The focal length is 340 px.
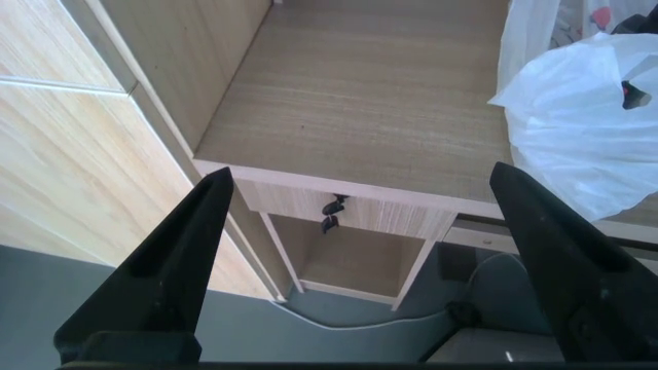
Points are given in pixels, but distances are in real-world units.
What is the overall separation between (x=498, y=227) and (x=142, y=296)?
45.0 cm

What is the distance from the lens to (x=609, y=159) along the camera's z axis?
0.296 m

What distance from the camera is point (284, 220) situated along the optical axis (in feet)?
2.135

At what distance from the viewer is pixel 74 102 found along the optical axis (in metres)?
0.310

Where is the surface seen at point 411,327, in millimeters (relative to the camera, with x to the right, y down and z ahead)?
(231, 383, 935)

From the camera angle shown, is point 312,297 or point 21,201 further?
point 312,297

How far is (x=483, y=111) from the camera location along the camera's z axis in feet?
1.346

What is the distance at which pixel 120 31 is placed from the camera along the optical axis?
258 mm

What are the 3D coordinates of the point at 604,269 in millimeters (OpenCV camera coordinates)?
(70, 20, 84)

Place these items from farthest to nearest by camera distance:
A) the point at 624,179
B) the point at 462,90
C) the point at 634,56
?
the point at 462,90, the point at 624,179, the point at 634,56

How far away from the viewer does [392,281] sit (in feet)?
2.894

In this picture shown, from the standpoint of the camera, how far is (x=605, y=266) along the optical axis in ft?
0.277

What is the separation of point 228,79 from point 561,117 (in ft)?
1.228

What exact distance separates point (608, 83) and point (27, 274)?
1450 millimetres

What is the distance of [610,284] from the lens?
76 mm

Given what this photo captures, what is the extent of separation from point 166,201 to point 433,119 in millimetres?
371

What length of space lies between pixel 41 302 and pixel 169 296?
4.189 ft

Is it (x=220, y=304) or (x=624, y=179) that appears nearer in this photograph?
(x=624, y=179)

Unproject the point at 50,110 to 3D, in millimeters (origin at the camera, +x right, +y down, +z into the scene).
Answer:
(-273, -78, 327)

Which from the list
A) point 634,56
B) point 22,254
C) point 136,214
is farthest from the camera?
point 22,254

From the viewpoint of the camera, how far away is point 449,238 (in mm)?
470

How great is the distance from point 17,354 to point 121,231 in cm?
70.1
